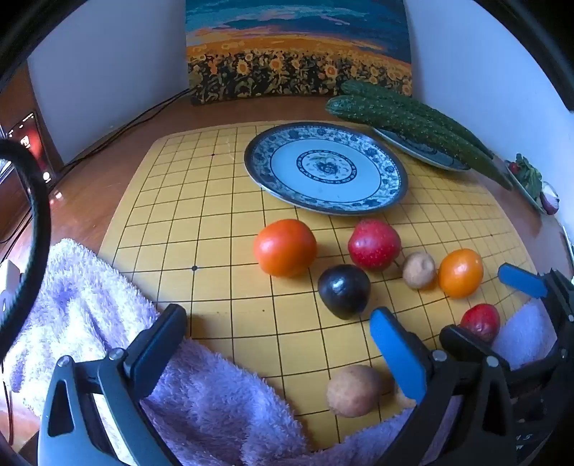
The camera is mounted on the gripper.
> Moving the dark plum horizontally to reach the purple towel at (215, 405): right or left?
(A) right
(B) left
B
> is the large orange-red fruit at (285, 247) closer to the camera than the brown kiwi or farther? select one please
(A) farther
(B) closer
A
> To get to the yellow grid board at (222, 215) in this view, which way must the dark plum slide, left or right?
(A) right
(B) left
B
